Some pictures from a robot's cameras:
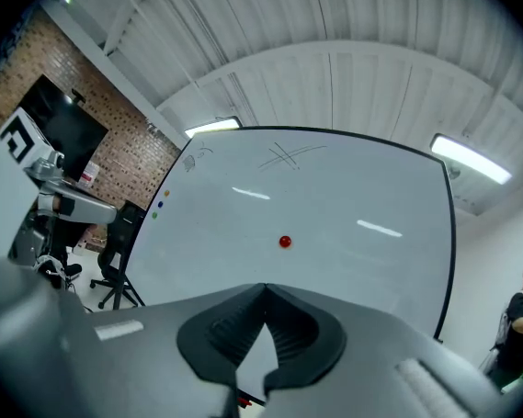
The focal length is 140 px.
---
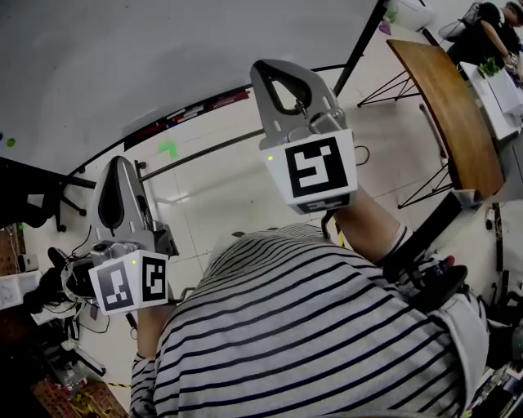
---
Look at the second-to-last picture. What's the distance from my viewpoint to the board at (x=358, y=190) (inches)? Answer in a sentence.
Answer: The camera is separated from the board at (x=358, y=190) by 12.7 in.
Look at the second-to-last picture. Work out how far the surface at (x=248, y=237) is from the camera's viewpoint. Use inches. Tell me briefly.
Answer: The camera depth at the surface at (x=248, y=237) is 14.6 in.
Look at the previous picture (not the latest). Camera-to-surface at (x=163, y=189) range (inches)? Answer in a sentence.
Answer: The photo places the surface at (x=163, y=189) at a depth of 24.1 in.
